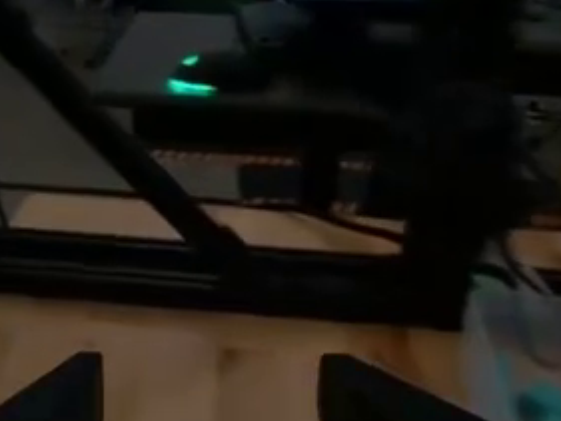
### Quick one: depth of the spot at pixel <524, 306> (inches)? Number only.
17.1

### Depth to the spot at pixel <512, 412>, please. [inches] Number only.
13.7

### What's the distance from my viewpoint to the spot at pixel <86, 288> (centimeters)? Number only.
47.2

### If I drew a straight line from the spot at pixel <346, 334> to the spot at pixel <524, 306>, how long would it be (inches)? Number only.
4.5

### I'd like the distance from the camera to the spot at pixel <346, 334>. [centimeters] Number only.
47.9

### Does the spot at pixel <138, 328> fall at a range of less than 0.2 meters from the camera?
No.

